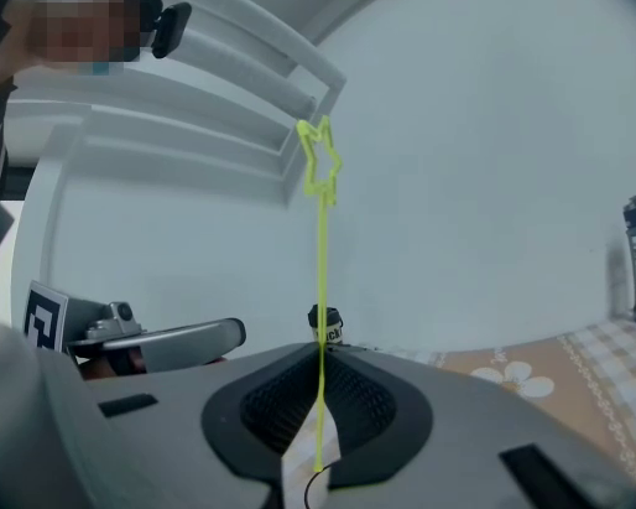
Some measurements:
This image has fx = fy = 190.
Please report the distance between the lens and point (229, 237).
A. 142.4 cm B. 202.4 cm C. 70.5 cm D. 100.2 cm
C
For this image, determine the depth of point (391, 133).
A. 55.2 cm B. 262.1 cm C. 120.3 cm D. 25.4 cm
A
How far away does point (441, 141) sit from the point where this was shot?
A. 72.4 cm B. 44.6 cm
B
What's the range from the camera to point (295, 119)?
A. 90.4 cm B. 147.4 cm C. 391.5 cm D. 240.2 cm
A
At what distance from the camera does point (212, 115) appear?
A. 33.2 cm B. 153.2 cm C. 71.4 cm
C
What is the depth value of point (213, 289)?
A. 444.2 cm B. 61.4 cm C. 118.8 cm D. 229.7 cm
B
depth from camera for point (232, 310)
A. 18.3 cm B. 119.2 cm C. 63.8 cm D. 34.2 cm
C
